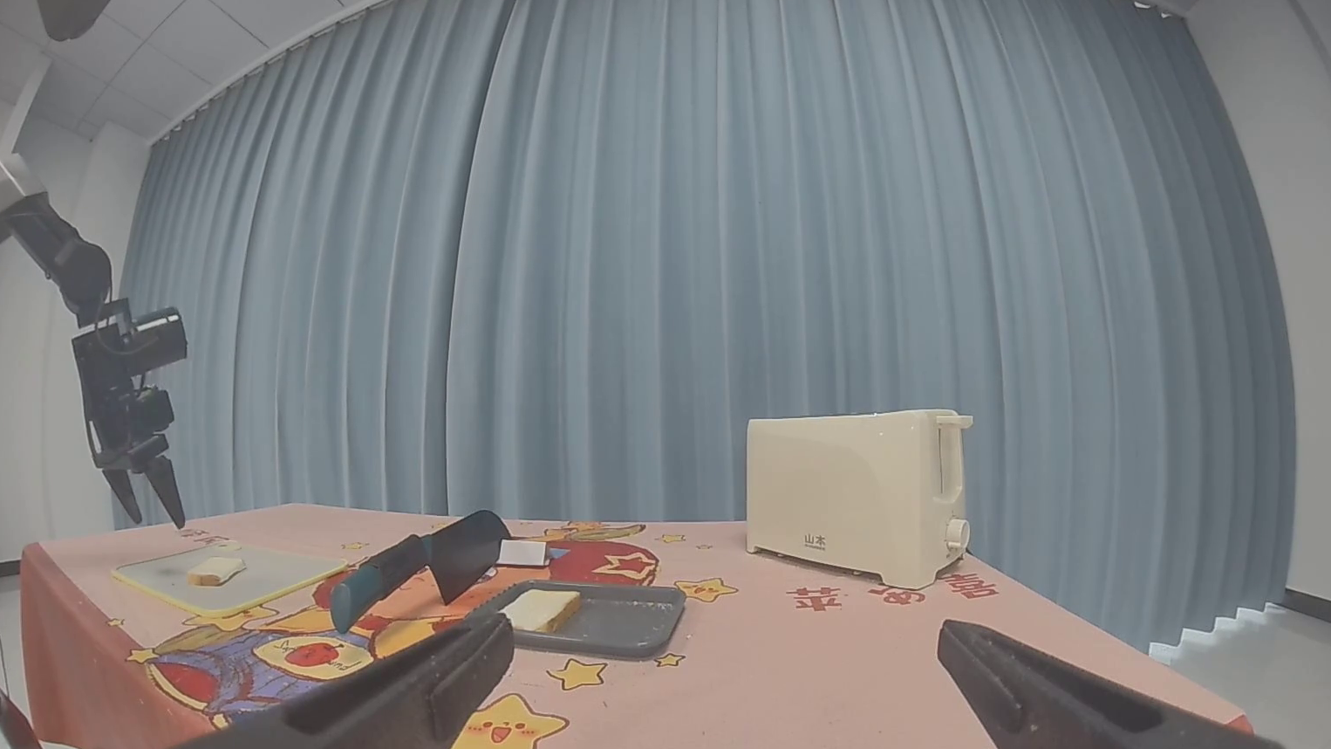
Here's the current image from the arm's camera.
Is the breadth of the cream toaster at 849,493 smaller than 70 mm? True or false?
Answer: false
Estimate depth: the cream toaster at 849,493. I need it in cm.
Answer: 41.9
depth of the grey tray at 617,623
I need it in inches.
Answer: 12.6
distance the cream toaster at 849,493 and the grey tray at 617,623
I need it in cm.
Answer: 23.8
